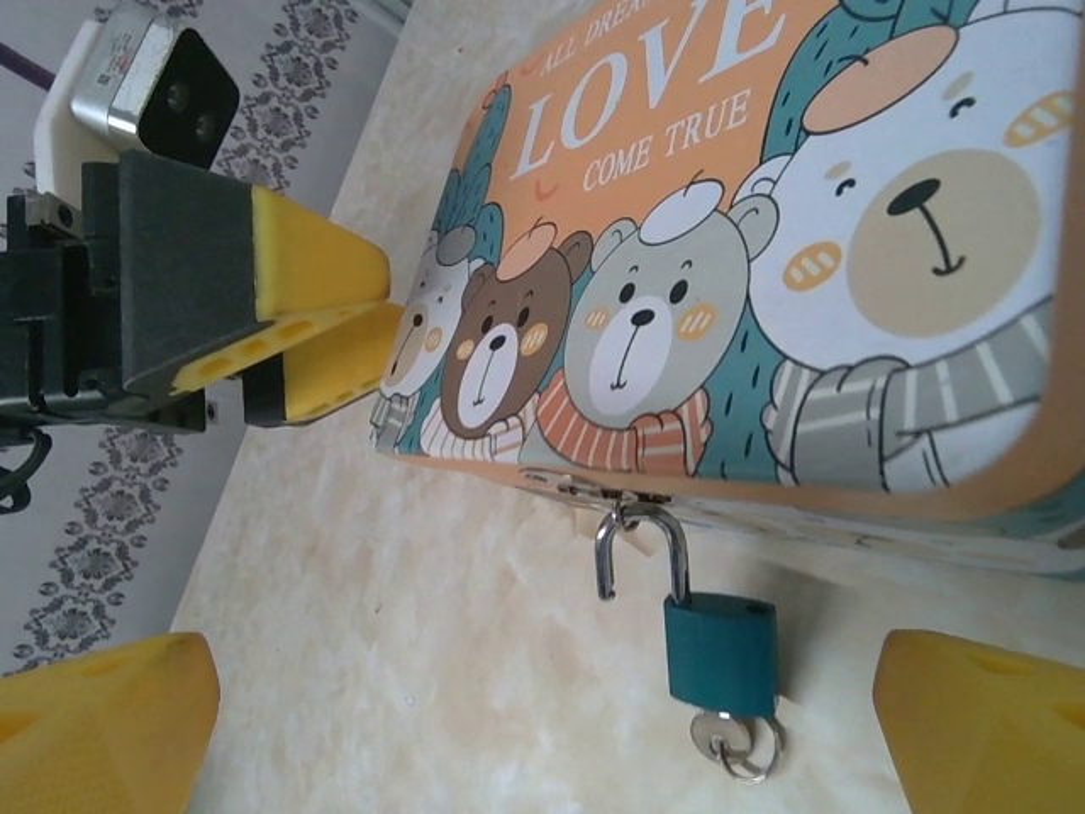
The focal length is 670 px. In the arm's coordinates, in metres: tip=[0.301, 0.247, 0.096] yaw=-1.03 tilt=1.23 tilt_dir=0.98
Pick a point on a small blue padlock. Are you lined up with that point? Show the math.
Small blue padlock: pixel (721, 636)
Going straight down, the gripper lands at: (854, 719)
Error right in the picture ~ -0.014 m
Error up in the picture ~ 0.016 m
Picture right, in the arm's axes = (cos(yaw), sin(yaw)) = (cos(-1.03), sin(-1.03)) = (0.515, -0.857)
Picture up, in the arm's axes = (-sin(yaw), cos(yaw)) = (0.857, 0.515)
Move = error right * picture right + error up * picture up = -0.014 * (0.515, -0.857) + 0.016 * (0.857, 0.515) = (0.007, 0.020) m
New position = tip + move = (0.301, 0.247) + (0.007, 0.020) = (0.308, 0.267) m
Length of the move = sqrt(0.007**2 + 0.020**2) = 0.021 m
Lined up (within 0.02 m)? 0.021 >= 0.02, so no
